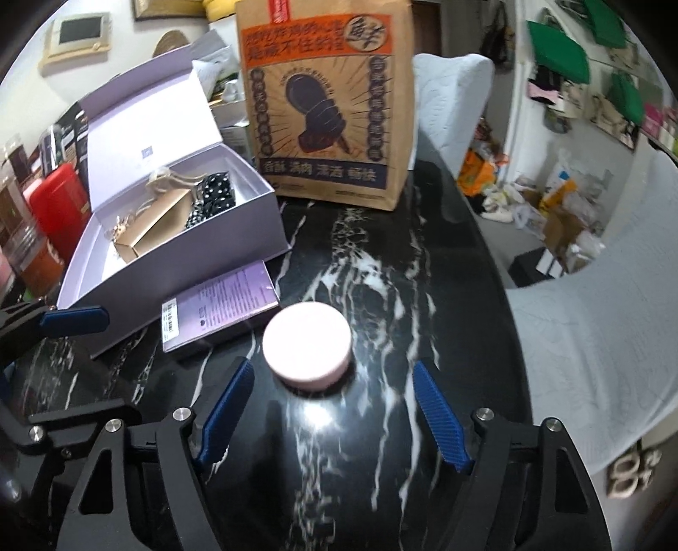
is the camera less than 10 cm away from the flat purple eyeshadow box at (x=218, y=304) No
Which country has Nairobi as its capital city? Kenya
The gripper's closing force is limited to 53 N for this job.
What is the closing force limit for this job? 53 N
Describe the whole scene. A two-fingered gripper reaches over a shiny black table with white veins, towards a small round pale pink object. Behind it are a flat purple box, an open lilac box with things inside, and a brown bag with Chinese writing. Covered chairs stand on the right, with a cluttered floor and a doorway beyond.
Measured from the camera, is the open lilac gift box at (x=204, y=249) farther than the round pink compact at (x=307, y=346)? Yes
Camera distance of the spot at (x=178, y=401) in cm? 13.9
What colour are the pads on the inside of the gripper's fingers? The pads on the gripper's fingers are blue.
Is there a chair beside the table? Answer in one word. Yes
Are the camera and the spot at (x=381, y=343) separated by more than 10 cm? Yes
